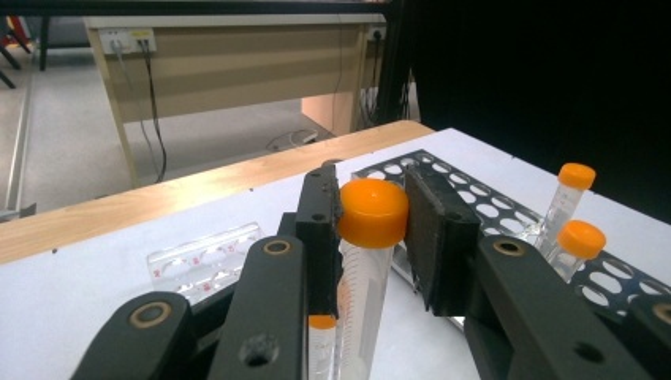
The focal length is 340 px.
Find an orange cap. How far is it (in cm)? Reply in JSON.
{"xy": [581, 238], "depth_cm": 18.4}
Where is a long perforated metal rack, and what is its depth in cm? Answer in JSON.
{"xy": [606, 282], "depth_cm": 23.1}
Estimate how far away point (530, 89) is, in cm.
108.5
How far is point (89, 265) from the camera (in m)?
0.30
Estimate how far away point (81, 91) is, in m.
2.59
